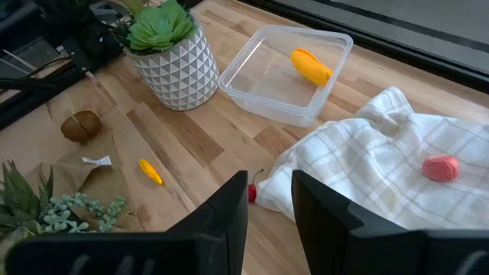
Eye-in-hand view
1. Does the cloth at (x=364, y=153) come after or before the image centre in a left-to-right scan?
after
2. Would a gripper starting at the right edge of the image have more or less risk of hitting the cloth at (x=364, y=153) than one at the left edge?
more
